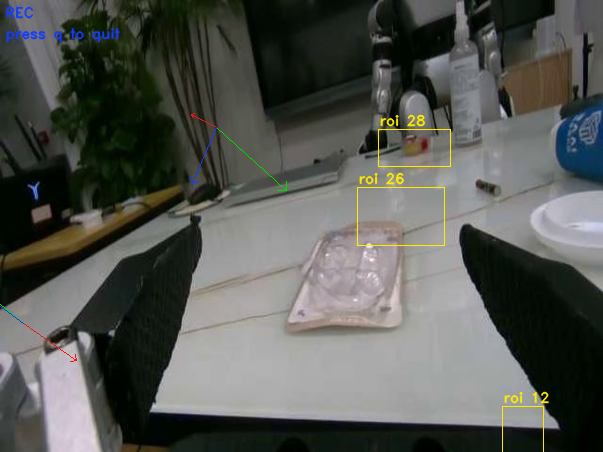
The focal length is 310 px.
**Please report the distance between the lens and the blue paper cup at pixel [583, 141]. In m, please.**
0.35 meters

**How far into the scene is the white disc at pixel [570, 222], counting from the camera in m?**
0.29 meters

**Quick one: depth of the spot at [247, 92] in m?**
2.70 meters

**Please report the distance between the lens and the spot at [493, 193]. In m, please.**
0.42 meters

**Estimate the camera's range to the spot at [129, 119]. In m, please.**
2.53 meters

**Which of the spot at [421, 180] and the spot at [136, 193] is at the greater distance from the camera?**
The spot at [136, 193]

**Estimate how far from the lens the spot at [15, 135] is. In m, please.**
2.80 meters

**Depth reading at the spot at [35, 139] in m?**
2.86 meters

